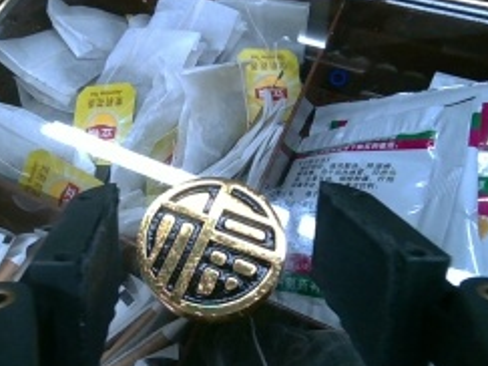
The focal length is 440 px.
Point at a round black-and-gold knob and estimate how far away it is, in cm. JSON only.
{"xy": [211, 246], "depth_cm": 8.5}
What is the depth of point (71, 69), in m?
0.179
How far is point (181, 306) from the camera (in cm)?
8.0
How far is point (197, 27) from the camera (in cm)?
18.0
